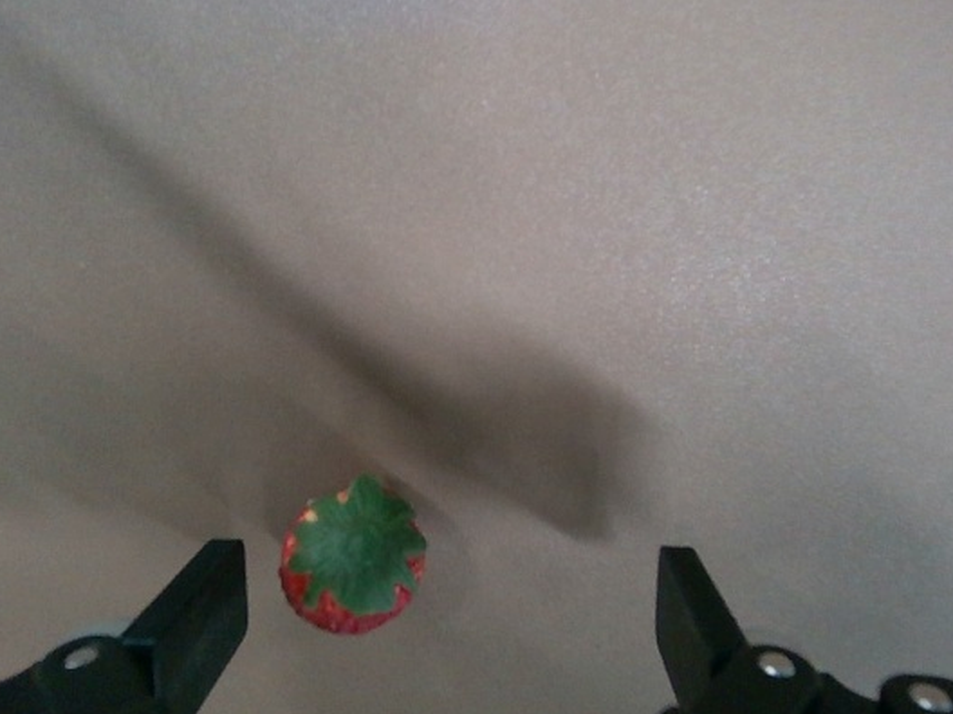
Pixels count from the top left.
Query: sideways and vertical correction to aim the gripper at the strawberry? Tell me briefly.
Result: I'd say 0.020m left and 0.016m up.
Query: What is the depth value of the strawberry? Tell me briefly.
Result: Looks like 0.147m.
